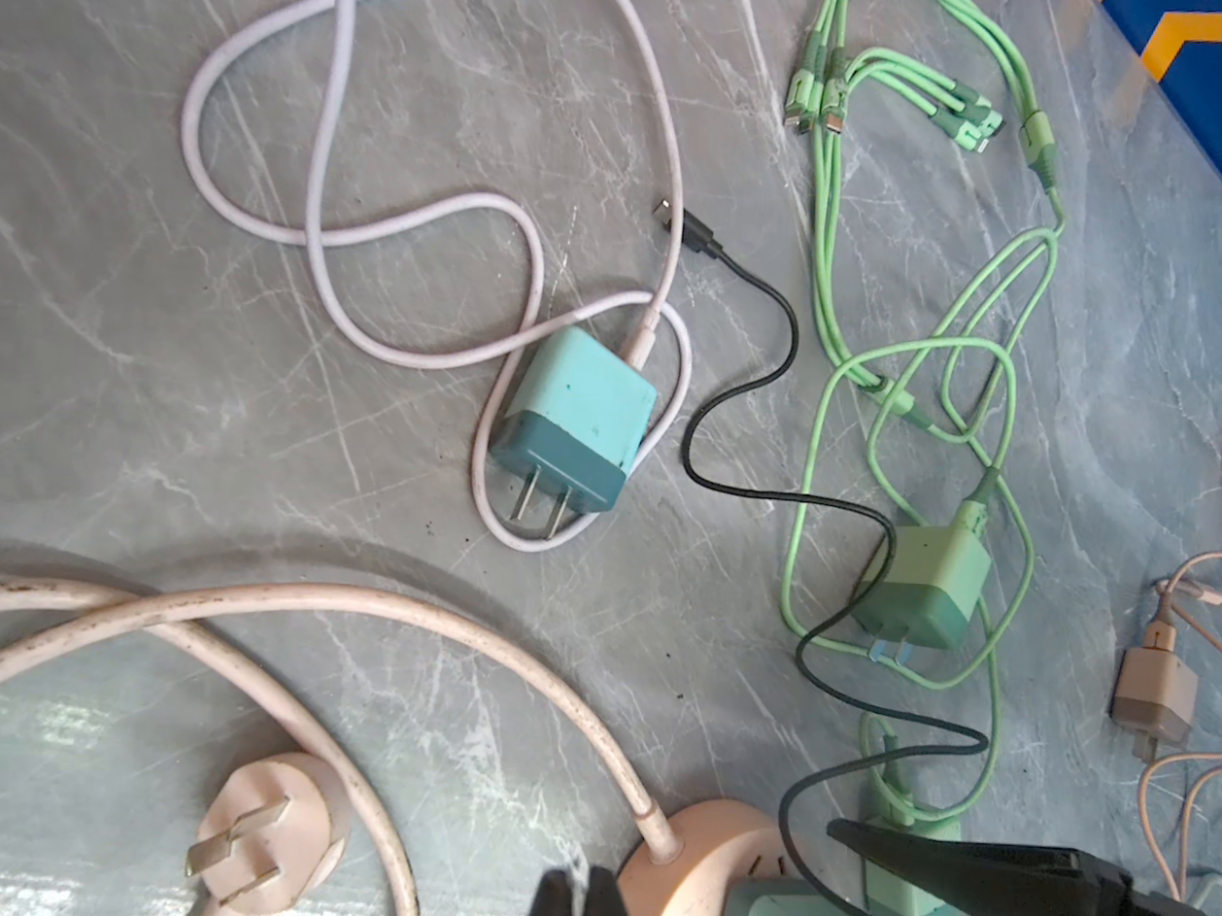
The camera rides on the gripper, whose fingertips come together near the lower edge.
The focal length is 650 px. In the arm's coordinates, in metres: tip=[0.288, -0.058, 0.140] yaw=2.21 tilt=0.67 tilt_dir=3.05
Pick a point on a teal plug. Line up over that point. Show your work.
Teal plug: at (579, 409)
Spot straight below the gripper: (395, 708)
Gap right in the picture ~ 0.051 m
Gap up in the picture ~ 0.088 m
Picture right, in the arm's axes = (cos(yaw), sin(yaw)) = (cos(2.21), sin(2.21)) = (-0.597, 0.803)
Picture up, in the arm's axes = (-sin(yaw), cos(yaw)) = (-0.803, -0.597)
Move = gap right * picture right + gap up * picture up = 0.051 * (-0.597, 0.803) + 0.088 * (-0.803, -0.597) = (-0.101, -0.012) m
Goal = tip + move = (0.288, -0.058) + (-0.101, -0.012) = (0.187, -0.070) m
Length of the move = sqrt((-0.101)**2 + (-0.012)**2) = 0.102 m
Lined up already (within 0.02 m)? 0.102 >= 0.02, so no
